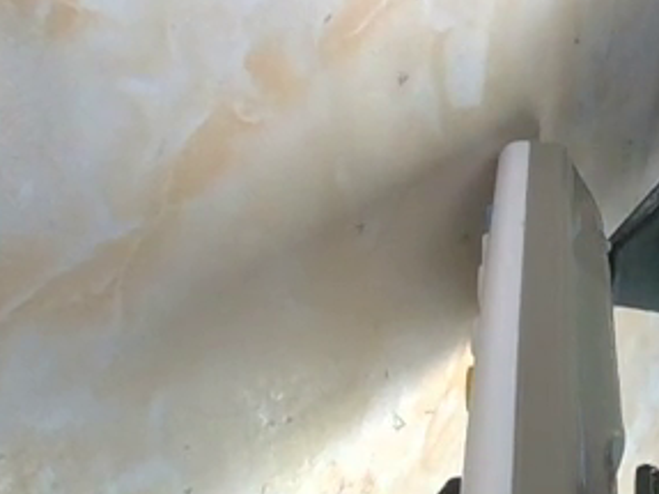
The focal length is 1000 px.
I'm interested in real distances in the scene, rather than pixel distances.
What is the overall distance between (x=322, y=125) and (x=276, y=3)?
21 mm

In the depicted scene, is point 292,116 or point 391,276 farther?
point 391,276

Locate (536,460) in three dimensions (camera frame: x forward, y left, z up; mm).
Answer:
(117, -25, -26)

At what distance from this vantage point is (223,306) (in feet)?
0.51

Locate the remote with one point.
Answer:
(543, 394)

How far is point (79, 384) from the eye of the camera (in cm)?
13.8

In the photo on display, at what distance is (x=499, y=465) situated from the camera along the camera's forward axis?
116mm

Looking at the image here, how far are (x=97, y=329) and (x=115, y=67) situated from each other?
0.03 m

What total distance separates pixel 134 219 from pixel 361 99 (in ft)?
0.15

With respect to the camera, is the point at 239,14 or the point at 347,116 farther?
the point at 347,116

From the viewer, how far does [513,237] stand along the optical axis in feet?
0.53

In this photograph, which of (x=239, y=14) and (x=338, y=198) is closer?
(x=239, y=14)

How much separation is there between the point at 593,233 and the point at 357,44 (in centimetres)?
5.2

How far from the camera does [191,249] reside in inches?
5.78

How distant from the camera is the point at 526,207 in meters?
0.17

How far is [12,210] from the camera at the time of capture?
0.407 ft

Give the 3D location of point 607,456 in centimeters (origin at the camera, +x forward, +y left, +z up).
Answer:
(12.7, -3.7, -2.8)

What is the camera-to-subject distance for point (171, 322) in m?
0.15
